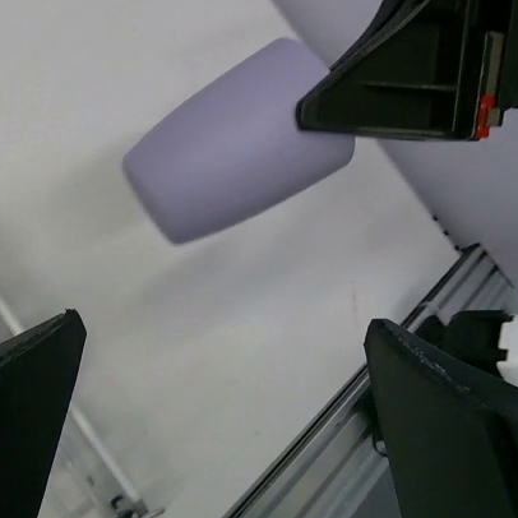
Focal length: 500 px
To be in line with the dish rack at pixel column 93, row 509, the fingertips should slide 5 in left.
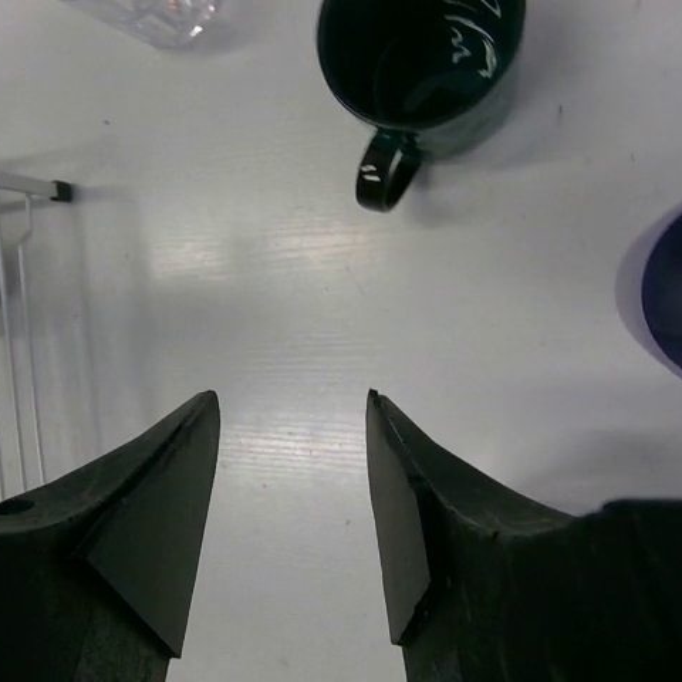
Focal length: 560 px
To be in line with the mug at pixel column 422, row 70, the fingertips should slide 3 in right.
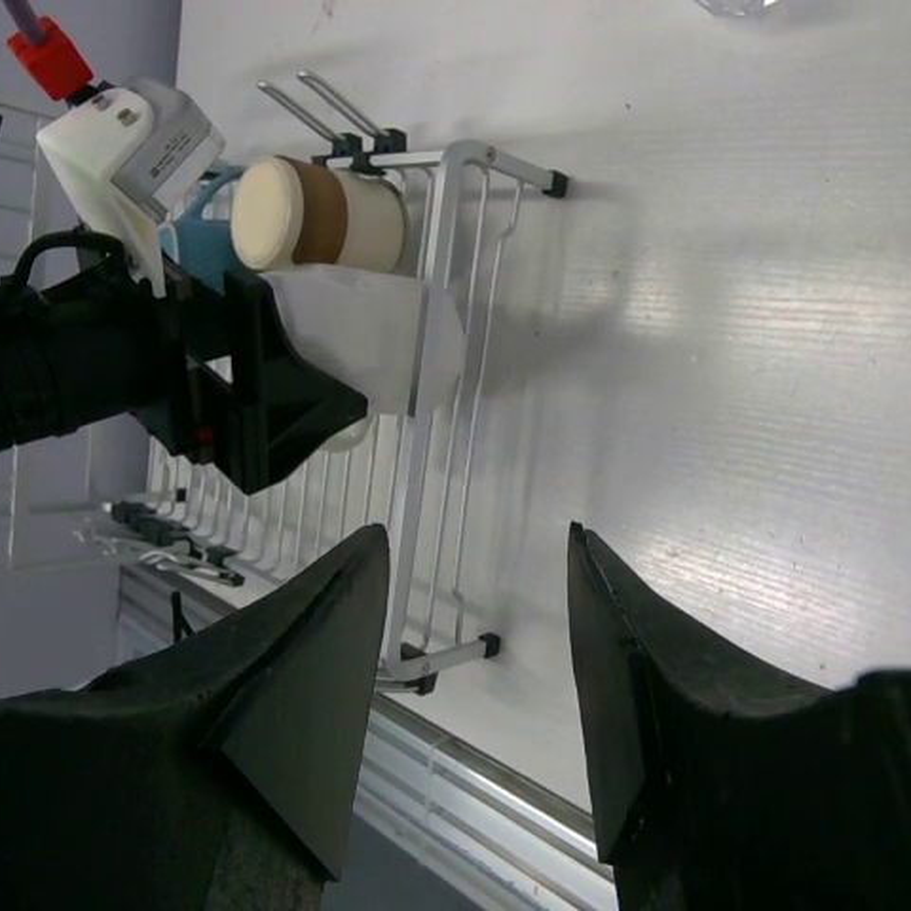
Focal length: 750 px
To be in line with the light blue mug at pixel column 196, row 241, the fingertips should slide 7 in left.
